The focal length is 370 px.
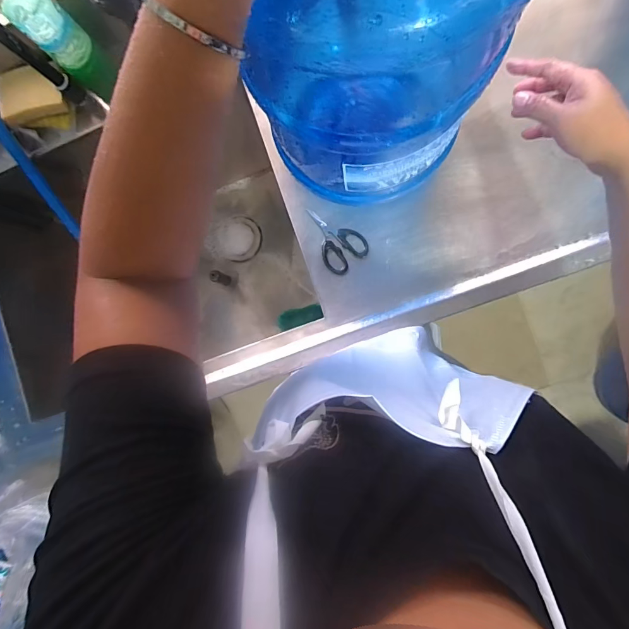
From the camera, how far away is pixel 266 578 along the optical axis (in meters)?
0.177

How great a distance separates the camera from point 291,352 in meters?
0.558

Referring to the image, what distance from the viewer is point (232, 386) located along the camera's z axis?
55.7cm

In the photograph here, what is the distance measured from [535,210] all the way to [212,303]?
28.53 inches

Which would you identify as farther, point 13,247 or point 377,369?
point 13,247

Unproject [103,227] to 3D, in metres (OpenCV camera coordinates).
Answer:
(-0.128, -0.053, 0.227)

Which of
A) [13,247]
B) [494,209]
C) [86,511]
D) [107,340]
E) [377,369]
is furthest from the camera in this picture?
[13,247]

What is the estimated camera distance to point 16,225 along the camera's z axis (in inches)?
27.42

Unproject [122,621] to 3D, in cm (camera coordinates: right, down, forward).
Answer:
(-7.8, 12.4, 15.1)

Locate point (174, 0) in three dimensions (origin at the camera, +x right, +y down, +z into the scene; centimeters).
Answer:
(-6.5, -14.5, 17.2)

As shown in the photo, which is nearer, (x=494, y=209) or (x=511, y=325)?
(x=494, y=209)

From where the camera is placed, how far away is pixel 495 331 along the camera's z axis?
124.1cm

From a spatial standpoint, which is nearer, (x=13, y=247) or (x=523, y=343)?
(x=13, y=247)

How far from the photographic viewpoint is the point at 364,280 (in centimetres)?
56.5

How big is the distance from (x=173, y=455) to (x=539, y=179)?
22.97 inches

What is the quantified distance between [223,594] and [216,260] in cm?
86.6

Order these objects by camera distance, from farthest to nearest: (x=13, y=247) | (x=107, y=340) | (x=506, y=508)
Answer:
(x=13, y=247)
(x=107, y=340)
(x=506, y=508)

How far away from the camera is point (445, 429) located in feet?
0.839

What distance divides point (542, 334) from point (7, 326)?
151.7 centimetres

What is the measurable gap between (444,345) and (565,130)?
1.010m

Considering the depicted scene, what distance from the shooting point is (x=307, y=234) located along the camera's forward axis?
568 millimetres

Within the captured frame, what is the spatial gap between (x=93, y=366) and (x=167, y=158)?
5.23 inches

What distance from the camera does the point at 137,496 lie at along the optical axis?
186 millimetres
